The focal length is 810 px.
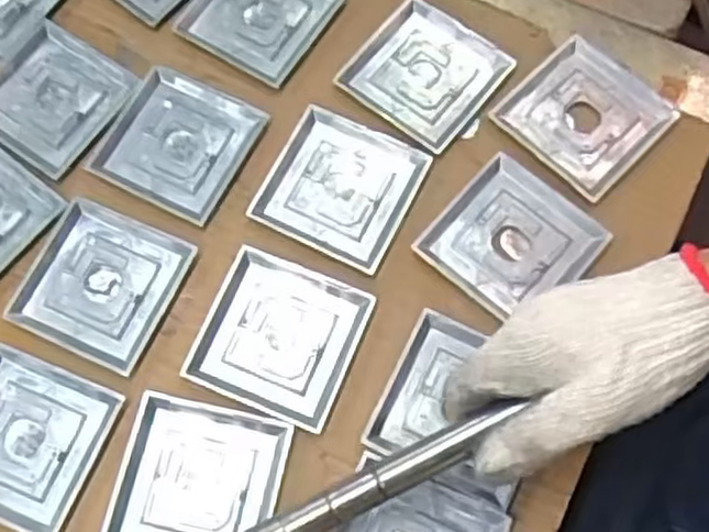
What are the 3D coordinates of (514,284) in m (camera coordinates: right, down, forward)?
(0.098, 0.011, 0.499)

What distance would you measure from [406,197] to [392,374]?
11.3 cm

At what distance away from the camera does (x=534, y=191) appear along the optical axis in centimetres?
51.5

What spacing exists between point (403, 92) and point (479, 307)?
0.501ft

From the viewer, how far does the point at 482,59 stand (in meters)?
0.548

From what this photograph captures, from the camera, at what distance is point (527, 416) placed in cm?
39.0

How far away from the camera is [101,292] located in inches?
19.57

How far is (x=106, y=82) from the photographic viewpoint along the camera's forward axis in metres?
0.553

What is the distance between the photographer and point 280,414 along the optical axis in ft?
1.550

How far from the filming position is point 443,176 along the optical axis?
1.706 ft

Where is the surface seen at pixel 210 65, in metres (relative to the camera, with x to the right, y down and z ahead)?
(-0.098, -0.137, 0.553)

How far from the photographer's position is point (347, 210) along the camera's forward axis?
51.2 cm

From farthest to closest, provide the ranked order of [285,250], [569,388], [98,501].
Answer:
[285,250] > [98,501] > [569,388]

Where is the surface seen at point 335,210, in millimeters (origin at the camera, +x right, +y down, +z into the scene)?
(-12, -35, 512)

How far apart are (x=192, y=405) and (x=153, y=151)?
0.560 ft

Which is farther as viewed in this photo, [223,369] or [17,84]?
[17,84]

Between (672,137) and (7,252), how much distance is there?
431 millimetres

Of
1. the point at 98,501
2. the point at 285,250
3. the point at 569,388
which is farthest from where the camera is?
the point at 285,250

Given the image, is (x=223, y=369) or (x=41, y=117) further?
(x=41, y=117)

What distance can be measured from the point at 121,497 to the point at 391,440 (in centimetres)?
15.6

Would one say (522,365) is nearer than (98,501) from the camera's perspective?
Yes

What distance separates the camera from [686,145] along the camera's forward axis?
530mm

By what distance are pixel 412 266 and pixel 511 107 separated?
128mm
